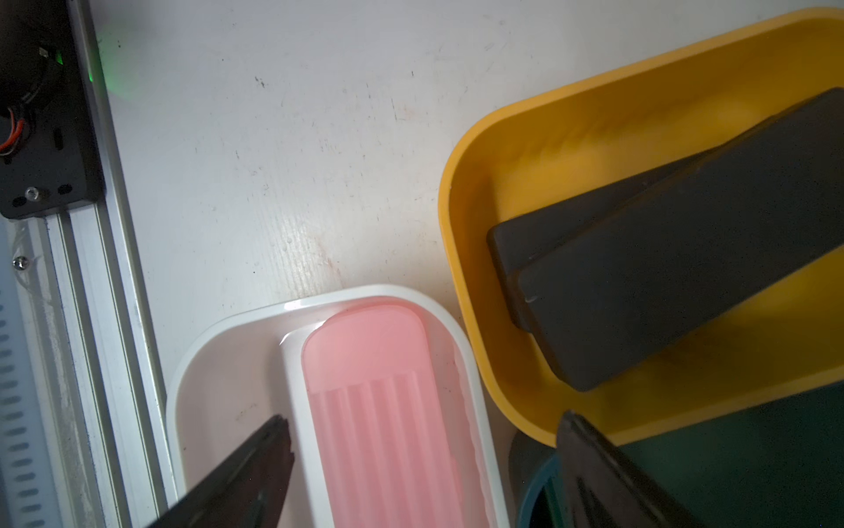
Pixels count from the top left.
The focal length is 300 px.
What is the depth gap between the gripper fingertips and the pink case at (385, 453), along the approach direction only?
0.056 m forward.
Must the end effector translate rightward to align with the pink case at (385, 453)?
no
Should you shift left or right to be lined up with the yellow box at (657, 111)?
My answer: right.
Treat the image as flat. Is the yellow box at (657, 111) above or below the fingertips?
The yellow box at (657, 111) appears above the fingertips in the image.
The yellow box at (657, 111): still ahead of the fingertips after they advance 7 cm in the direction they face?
yes
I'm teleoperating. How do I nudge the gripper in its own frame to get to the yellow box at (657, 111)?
Go 0.155 m right, 0.084 m up and 0.157 m forward.
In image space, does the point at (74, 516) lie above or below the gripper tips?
In the image, the point at (74, 516) is below the gripper tips.
